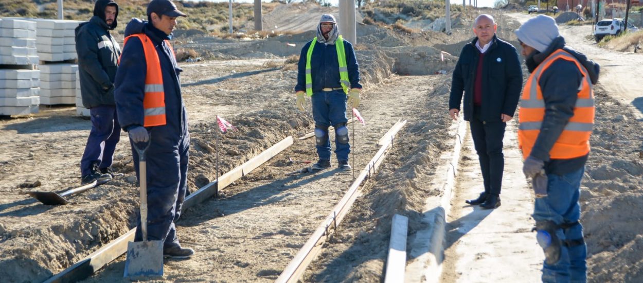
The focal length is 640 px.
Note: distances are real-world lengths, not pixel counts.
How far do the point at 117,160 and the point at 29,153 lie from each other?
1.79 meters

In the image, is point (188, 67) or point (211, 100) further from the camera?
point (188, 67)

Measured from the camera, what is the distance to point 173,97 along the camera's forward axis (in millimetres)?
5098

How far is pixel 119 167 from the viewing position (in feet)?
28.3

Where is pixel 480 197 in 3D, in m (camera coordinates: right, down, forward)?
(1.61, 0.57, 6.55)

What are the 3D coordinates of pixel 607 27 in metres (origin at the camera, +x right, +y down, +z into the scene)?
(21.66, -8.62, 48.72)

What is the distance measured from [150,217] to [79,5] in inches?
2845

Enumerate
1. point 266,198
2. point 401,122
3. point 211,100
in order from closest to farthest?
point 266,198 < point 401,122 < point 211,100

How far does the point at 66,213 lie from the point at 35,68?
828 cm

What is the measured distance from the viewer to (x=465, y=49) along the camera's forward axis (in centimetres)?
639

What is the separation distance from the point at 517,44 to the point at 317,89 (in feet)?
72.8

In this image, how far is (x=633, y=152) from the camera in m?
8.50

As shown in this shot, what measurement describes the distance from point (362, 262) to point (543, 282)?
1.41 m

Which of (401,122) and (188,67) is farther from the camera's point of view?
(188,67)

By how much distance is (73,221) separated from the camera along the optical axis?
6.04 meters

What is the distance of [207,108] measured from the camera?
14.9m

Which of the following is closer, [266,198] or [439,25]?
[266,198]

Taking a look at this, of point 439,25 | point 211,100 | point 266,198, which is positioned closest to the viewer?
point 266,198

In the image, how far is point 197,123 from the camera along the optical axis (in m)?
12.6

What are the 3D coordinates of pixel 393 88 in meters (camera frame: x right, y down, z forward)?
(2.15, -1.58, 19.30)

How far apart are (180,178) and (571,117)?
10.2 feet

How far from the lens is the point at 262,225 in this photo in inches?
252

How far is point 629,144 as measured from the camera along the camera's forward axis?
9039mm
